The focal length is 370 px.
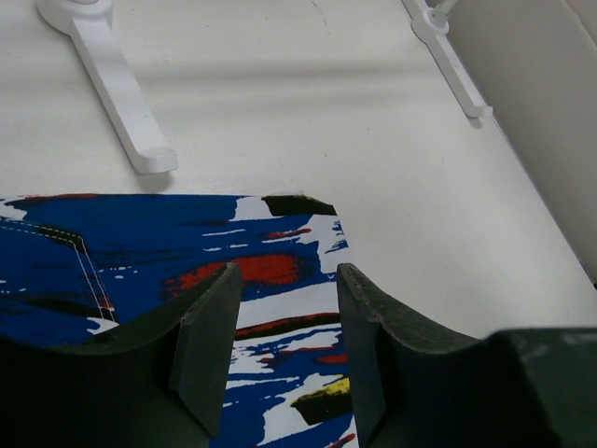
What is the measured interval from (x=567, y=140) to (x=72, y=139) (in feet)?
2.249

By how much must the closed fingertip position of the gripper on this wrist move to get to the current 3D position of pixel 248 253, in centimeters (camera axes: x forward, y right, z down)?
(14.9, -3.7, 0.3)

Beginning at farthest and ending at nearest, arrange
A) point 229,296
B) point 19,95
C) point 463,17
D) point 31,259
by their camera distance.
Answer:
1. point 463,17
2. point 19,95
3. point 31,259
4. point 229,296

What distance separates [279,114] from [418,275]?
23.7 cm

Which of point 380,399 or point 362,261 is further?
point 362,261

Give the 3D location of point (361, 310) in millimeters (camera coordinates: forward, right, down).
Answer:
(93, 15, 21)

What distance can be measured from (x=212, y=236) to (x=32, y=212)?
0.396ft

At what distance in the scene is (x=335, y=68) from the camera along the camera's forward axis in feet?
1.565

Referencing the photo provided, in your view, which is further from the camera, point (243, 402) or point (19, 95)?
point (19, 95)

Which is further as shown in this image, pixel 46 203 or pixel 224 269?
pixel 46 203

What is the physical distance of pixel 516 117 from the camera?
0.633 metres

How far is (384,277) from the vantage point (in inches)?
15.15

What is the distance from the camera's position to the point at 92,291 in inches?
9.47

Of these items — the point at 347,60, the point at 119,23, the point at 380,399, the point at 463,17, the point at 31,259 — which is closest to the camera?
the point at 380,399

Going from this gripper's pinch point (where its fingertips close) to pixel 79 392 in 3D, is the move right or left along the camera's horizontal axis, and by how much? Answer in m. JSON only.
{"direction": "left", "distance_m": 0.024}

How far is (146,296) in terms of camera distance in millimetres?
257

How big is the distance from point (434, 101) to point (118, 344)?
1.900 feet

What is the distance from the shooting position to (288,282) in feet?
1.009

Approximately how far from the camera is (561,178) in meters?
0.603

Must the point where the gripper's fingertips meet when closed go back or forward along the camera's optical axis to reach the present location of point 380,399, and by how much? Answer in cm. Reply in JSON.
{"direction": "back", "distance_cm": 7.9}

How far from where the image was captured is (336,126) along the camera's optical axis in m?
0.437

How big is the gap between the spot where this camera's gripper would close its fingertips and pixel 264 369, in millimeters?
147

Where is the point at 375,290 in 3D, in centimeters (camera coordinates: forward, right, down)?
(10.8, 2.2, 1.8)

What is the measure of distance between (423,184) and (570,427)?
46.6cm

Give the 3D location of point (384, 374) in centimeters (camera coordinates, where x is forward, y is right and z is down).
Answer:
(6.6, 1.5, 2.6)

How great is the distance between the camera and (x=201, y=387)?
9.3 centimetres

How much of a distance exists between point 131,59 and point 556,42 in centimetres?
61.6
